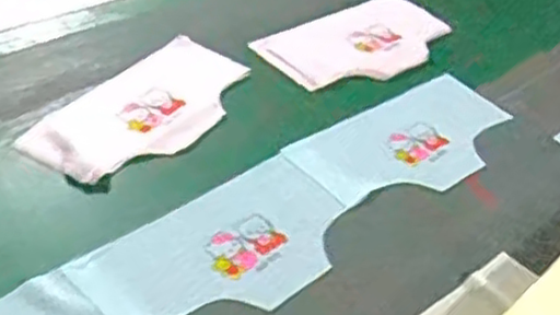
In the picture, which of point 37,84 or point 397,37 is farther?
point 397,37

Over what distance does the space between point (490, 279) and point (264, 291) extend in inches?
8.86

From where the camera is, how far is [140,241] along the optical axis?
75.7 centimetres

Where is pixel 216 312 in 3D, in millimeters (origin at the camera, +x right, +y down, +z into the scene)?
(-57, 137, 696)

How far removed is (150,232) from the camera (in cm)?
76.9

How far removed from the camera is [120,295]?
69.8cm

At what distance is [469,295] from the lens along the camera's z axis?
0.740 meters

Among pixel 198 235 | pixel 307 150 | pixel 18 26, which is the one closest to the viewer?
pixel 198 235

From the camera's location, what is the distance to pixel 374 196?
85.3 cm

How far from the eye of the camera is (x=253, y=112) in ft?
3.090

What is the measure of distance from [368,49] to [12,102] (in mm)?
468

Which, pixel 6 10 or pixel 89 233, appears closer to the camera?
pixel 89 233

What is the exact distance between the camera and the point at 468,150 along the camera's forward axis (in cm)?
90.2

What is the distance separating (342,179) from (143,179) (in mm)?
212

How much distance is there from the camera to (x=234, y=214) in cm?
79.3

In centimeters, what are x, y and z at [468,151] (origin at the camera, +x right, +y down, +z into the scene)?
(22.1, -0.7, 89.9)

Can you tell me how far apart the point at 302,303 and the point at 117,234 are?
200mm

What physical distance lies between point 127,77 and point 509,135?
0.466 metres

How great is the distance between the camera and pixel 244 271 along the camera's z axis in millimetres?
738

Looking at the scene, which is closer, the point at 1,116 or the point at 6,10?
the point at 1,116

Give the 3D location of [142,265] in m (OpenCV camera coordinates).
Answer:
(-0.128, 0.101, 0.734)

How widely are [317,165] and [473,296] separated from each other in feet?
0.714

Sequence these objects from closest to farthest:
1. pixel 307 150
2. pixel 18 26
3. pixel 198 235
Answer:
1. pixel 198 235
2. pixel 307 150
3. pixel 18 26
